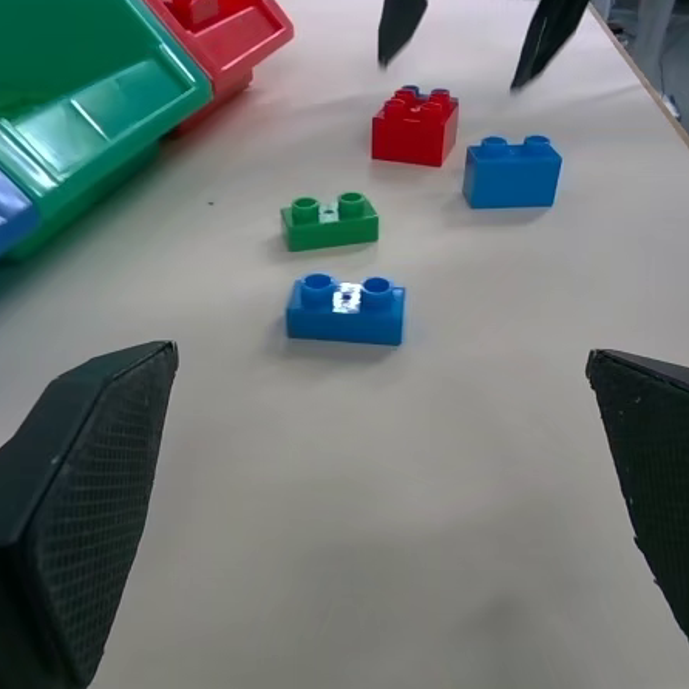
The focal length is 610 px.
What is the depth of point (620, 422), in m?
0.093
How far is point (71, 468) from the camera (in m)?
0.063
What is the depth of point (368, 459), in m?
0.136
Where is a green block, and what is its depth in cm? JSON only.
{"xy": [349, 221], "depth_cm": 21.1}
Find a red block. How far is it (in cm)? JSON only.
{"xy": [414, 128], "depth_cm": 26.2}
